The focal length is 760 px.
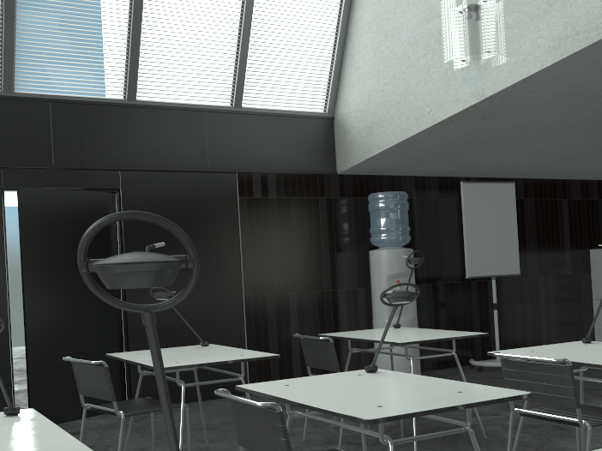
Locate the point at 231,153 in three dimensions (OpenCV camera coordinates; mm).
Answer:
(-614, -633, 6752)

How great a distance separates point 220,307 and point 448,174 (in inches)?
114

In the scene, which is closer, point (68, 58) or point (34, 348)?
point (34, 348)

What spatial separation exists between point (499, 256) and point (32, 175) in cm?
457

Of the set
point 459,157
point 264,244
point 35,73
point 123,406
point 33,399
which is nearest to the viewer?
point 123,406

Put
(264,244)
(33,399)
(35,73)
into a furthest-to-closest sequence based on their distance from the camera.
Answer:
(264,244), (35,73), (33,399)

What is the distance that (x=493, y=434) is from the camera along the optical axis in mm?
4863

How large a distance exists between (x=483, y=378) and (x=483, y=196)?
5.95 feet

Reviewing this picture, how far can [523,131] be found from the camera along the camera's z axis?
673cm

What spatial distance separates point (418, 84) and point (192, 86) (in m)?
1.92

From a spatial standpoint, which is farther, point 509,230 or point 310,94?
point 509,230

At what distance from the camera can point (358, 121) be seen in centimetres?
704

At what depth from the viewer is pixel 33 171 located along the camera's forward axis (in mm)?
5846

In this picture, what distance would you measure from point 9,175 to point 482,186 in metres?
4.51

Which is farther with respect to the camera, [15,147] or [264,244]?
[264,244]

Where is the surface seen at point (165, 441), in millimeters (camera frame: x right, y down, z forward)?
(-905, 1437, 4964)

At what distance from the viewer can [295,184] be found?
706 cm

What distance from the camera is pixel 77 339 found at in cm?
583

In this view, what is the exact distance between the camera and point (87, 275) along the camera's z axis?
92cm

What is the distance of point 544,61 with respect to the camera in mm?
5256

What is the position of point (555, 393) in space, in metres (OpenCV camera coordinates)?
(1.07, 0.71, 3.26)

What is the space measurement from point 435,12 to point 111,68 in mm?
2635

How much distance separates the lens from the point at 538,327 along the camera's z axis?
857 cm
